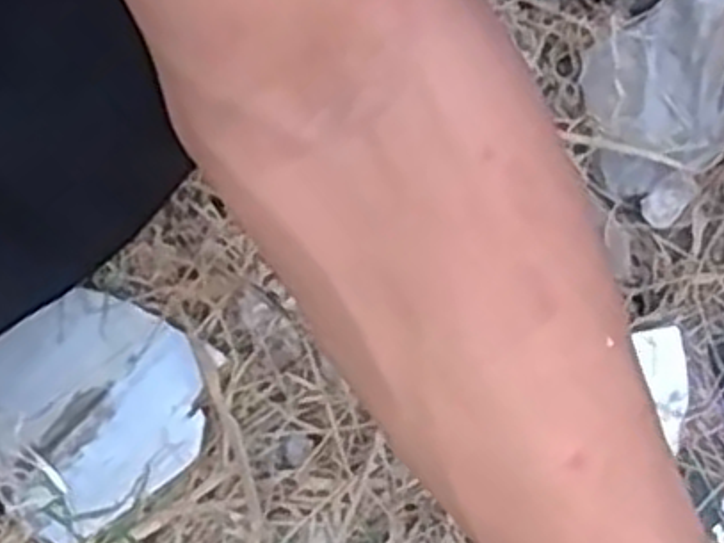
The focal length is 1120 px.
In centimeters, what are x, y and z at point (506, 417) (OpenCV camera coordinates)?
(3.5, 3.5, 26.7)

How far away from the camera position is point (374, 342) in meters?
0.27

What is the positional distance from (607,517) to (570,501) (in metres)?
0.01

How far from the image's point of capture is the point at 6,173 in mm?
369

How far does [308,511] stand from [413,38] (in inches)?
9.23

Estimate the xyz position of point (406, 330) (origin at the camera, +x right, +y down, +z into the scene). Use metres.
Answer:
(0.011, 0.014, 0.267)

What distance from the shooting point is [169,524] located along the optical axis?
1.409ft

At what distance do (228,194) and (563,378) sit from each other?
0.09 m

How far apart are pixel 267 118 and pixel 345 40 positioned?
0.084ft

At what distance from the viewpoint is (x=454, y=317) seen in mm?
262

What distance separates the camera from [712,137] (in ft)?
1.56

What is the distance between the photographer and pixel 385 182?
25.3 cm

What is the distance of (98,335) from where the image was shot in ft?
1.51

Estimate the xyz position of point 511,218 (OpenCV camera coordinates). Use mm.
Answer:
(34, -12, 252)

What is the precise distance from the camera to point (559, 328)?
258 mm

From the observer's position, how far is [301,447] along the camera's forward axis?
0.44 metres

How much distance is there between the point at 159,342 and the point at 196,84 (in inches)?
8.85
